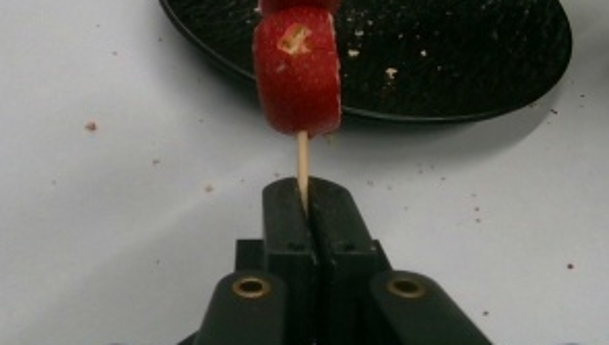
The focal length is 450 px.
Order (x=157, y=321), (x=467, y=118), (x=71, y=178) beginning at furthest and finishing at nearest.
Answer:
(x=467, y=118), (x=71, y=178), (x=157, y=321)

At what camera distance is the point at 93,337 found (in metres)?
0.124

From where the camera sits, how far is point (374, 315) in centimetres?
6.6

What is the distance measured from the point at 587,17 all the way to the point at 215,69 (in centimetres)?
23.4

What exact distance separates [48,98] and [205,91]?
66mm

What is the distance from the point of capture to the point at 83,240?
0.467 feet

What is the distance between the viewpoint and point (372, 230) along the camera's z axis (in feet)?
0.545

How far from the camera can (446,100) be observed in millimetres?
191

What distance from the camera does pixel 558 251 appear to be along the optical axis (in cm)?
17.5

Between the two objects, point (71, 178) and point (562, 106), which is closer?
point (71, 178)

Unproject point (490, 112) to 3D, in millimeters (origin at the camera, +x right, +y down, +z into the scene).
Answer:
(72, -23, 184)

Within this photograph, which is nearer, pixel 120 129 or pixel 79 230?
pixel 79 230

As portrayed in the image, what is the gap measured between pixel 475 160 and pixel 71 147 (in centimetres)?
16.6

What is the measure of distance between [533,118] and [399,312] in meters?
0.191

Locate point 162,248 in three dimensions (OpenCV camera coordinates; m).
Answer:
(-0.048, 0.026, 0.146)

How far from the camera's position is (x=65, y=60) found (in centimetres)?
19.4

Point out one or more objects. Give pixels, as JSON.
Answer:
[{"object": "thin wooden skewer", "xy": [304, 160]}]

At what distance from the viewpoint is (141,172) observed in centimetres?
16.4
